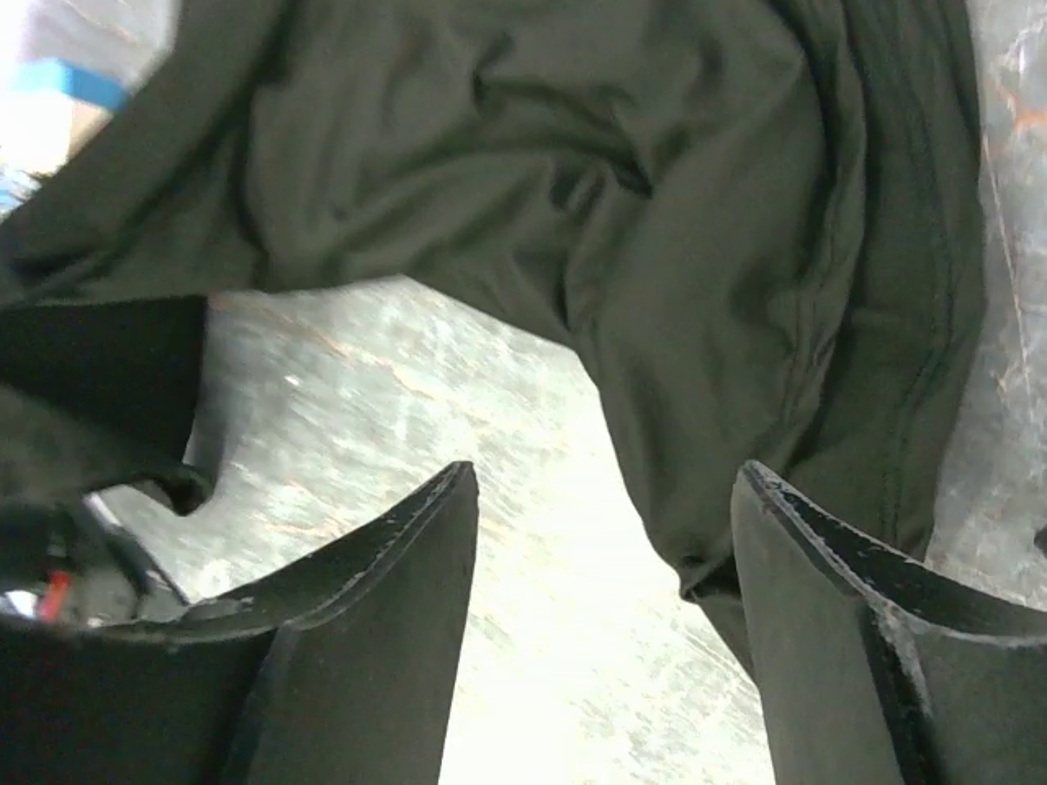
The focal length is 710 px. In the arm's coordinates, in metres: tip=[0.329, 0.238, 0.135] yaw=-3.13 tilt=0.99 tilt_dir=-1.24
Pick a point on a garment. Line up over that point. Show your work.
Garment: at (665, 175)
Going straight down, the gripper lands at: (756, 449)
Gap right in the picture ≈ -0.021 m
Gap up in the picture ≈ 0.093 m
Picture right, in the arm's axes = (cos(yaw), sin(yaw)) = (cos(-3.13), sin(-3.13)) = (-1.000, -0.012)
Picture up, in the arm's axes = (-sin(yaw), cos(yaw)) = (0.012, -1.000)
Move = gap right × picture right + gap up × picture up = -0.021 × (-1.000, -0.012) + 0.093 × (0.012, -1.000) = (0.022, -0.093) m
New position = tip + move = (0.329, 0.238) + (0.022, -0.093) = (0.351, 0.145) m
Length of the move = √(0.022² + (-0.093)²) = 0.096 m
Lined up before the move (within 0.02 m)? 0.096 ≥ 0.02, so no
